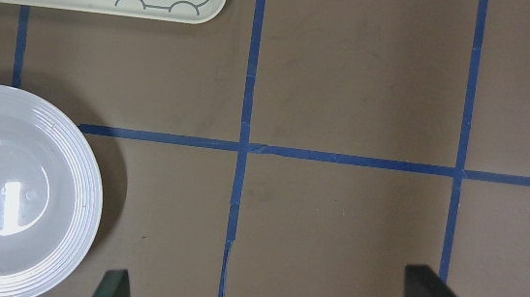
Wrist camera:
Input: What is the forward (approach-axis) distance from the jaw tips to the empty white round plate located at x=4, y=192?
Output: Approximately 12.2in
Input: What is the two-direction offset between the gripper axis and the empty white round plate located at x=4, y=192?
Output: 9.9in left; 2.3in down
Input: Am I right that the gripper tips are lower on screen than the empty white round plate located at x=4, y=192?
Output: Yes
